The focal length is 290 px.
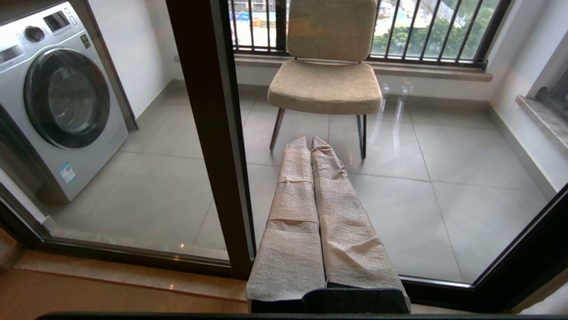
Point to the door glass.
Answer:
(443, 200)

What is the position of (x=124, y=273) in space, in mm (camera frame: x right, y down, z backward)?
(-656, 422, -1151)

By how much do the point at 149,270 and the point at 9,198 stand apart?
1.884 ft

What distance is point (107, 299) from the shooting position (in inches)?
42.69

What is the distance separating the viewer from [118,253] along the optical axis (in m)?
1.167

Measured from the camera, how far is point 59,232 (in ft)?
4.200

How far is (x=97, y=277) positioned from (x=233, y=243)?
2.113 feet

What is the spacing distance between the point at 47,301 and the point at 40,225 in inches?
12.28

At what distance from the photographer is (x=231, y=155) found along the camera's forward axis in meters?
0.686

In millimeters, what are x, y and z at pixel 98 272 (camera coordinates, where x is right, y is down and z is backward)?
(-763, 419, -1151)

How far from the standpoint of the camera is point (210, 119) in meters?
0.622

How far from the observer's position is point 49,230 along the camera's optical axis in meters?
1.234

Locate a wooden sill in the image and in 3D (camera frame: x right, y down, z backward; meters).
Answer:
(111,274), at (-0.705, 0.427, -1.143)

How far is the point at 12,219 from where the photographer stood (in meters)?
1.061

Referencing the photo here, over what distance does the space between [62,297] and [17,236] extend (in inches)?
12.57

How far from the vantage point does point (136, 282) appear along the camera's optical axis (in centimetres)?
112.7
